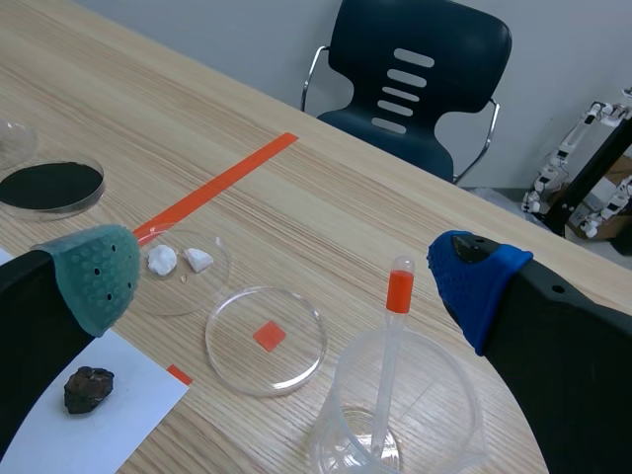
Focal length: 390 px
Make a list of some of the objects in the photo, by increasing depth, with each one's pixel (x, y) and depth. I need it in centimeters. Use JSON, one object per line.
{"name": "plastic dropper", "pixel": [401, 280], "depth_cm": 19.9}
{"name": "orange tape strip", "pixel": [400, 286], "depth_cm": 20.0}
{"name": "white paper sheet", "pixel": [49, 440], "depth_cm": 22.3}
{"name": "dark brown rock", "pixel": [85, 389], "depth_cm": 22.9}
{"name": "orange tape strip", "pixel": [173, 369], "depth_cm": 26.7}
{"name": "clear petri dish", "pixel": [261, 341], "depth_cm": 29.6}
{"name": "orange tape strip", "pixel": [270, 336], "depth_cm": 30.1}
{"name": "clear petri dish", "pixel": [183, 291], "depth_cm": 31.2}
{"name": "white chunk", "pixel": [162, 260], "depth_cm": 31.3}
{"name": "white chunk", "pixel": [198, 260], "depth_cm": 32.5}
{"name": "black powder", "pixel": [42, 187], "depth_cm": 35.3}
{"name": "clear petri dish", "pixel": [53, 185], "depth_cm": 35.8}
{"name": "orange tape strip", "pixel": [187, 205], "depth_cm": 38.0}
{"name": "clear petri dish", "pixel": [18, 141], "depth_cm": 39.2}
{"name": "dark blue chair", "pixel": [408, 63], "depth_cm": 104.2}
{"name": "cardboard box", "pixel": [598, 197], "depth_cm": 163.2}

